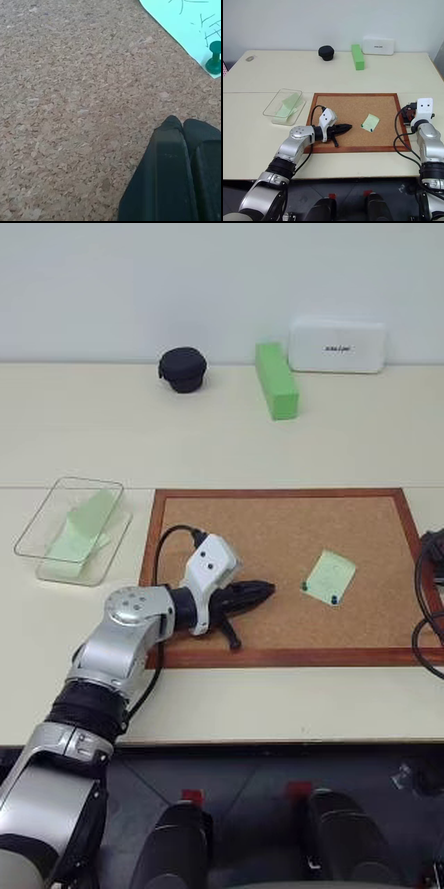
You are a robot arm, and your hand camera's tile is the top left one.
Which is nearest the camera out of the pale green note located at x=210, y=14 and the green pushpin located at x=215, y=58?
the green pushpin
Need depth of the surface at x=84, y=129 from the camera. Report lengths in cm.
around 11.1 centimeters
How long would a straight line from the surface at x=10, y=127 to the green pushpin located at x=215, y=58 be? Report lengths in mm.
around 82 millimeters
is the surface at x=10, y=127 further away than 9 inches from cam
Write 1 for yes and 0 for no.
0
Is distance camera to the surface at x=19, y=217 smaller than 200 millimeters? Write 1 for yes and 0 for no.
1
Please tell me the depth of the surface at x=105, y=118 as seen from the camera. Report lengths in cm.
around 11.4 centimeters
